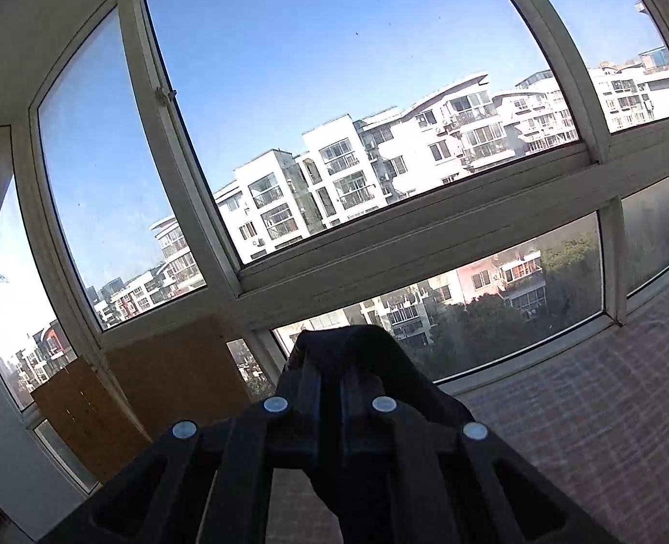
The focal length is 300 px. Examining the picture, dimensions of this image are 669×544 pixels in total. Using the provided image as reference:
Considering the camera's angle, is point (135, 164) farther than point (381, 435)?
Yes

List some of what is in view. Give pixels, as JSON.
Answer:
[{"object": "navy garment", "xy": [358, 362]}]

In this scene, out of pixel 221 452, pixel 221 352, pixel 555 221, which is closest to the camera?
pixel 221 452

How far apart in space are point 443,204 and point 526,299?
1.010 feet

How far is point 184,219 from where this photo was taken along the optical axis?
591mm

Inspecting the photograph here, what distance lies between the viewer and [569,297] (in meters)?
0.554

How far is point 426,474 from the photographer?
5.1 cm

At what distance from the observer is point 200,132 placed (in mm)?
596

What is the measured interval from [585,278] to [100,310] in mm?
1433

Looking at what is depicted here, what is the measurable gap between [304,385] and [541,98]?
2.287ft

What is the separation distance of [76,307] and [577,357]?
59.95 inches

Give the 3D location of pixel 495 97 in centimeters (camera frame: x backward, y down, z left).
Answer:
(-46.5, -35.4, -33.0)

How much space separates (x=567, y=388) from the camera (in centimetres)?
44.8

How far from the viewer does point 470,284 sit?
1.933 feet

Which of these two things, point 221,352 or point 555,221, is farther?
point 221,352

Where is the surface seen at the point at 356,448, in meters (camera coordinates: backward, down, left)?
(-0.065, 0.044, -0.006)

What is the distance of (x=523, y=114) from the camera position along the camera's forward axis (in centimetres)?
46.1

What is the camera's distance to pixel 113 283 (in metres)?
0.727
